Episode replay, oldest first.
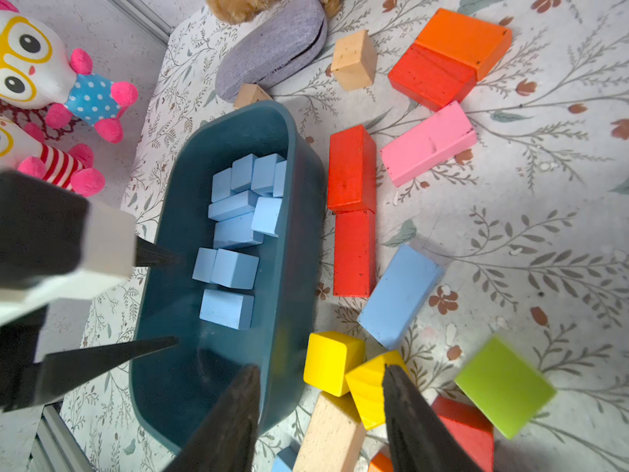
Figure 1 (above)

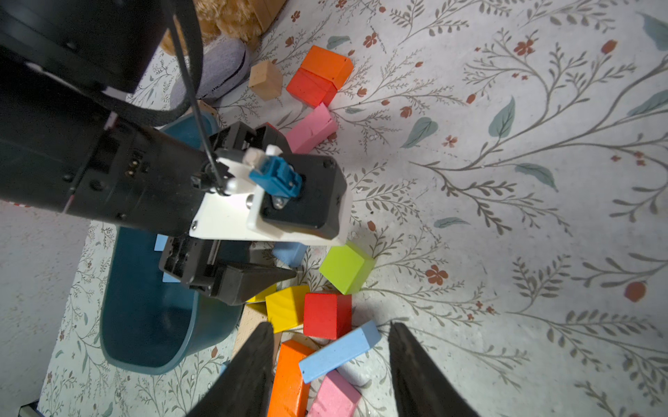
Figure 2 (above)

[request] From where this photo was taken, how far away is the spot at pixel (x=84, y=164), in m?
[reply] 0.11
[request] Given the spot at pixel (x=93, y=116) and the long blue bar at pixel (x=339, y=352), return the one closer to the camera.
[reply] spot at pixel (x=93, y=116)
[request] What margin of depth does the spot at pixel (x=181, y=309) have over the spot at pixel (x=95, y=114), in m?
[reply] 0.18
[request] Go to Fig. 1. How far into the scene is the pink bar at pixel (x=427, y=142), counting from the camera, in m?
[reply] 0.18
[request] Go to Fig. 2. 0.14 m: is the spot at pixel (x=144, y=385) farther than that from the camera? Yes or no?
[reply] Yes.
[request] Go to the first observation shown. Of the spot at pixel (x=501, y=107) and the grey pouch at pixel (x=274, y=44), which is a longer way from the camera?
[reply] grey pouch at pixel (x=274, y=44)
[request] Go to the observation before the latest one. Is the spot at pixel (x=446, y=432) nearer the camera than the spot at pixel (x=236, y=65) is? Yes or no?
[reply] Yes.
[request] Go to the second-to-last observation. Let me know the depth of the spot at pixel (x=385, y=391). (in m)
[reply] 0.09
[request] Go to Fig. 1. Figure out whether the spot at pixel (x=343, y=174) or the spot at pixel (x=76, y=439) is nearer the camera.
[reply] spot at pixel (x=343, y=174)
